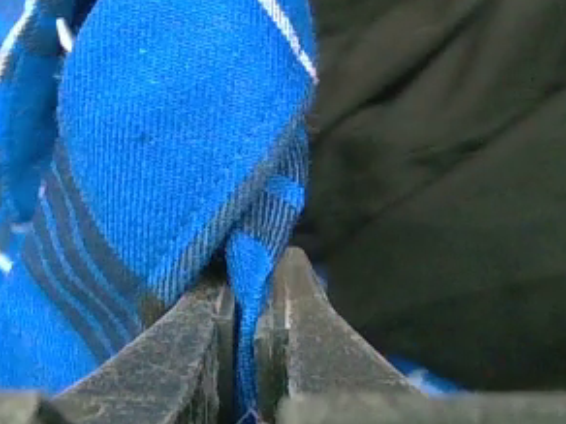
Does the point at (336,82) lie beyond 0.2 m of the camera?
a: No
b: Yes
b
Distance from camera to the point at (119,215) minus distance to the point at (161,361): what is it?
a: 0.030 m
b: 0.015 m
a
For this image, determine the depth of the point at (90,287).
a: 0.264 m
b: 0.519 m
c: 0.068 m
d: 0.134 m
d
